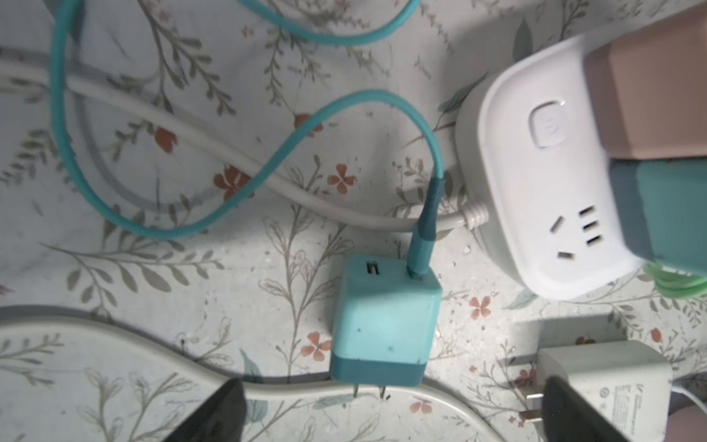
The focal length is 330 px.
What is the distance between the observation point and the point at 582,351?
160 millimetres

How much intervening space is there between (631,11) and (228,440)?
0.231m

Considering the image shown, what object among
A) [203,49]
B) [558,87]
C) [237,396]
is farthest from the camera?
[203,49]

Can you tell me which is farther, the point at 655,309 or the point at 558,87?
the point at 655,309

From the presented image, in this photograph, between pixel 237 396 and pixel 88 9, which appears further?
pixel 88 9

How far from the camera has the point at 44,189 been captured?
0.145 metres

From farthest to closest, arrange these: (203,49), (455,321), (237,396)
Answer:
(455,321) → (203,49) → (237,396)

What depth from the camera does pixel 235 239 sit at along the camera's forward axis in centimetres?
15.2

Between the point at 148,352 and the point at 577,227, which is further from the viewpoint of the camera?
the point at 148,352

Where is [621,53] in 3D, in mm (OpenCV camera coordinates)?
(90, -53, 98)

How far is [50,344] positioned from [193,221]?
76 mm

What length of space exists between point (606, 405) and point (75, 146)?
0.842 ft

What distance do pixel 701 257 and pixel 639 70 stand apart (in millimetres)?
63

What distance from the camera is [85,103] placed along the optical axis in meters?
0.140

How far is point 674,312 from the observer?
0.561 feet

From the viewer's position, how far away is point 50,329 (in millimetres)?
149

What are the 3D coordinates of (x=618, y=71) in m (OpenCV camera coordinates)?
(0.092, -0.048, 0.101)

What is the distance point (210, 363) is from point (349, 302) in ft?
0.256

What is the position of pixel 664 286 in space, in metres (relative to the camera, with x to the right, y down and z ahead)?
(0.135, 0.027, 0.128)

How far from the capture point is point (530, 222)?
12.6cm

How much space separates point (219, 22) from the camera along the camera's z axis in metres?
0.137

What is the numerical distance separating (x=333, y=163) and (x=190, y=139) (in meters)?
0.058

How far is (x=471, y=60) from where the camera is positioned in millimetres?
143
